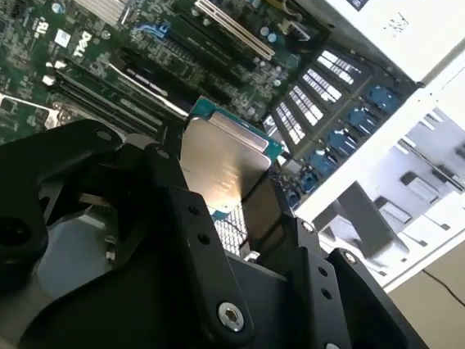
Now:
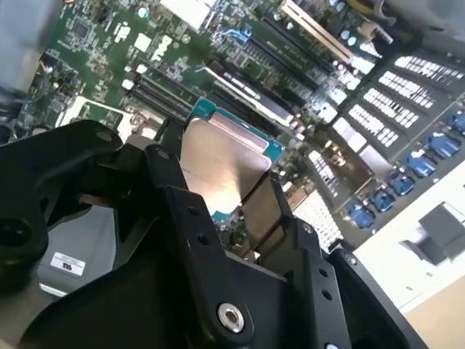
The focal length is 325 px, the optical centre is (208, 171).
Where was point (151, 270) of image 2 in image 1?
on the gripper
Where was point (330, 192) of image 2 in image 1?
hidden
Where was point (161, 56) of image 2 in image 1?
[83, 52]
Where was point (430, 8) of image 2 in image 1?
[314, 5]
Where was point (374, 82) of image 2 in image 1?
[299, 79]
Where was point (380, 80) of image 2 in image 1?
[303, 78]
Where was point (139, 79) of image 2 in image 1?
[60, 75]
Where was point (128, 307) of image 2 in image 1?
on the gripper
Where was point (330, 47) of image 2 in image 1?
[249, 44]
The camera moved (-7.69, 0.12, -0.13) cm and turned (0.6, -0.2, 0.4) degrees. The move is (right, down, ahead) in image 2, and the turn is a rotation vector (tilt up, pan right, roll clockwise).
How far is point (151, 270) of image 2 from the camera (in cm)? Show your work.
Match in image 1: it moves with the camera, so can't triangulate
Depth by eye ~ 7.4 cm
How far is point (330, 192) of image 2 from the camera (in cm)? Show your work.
Match in image 1: hidden, so can't triangulate
Depth by eye ~ 30.4 cm
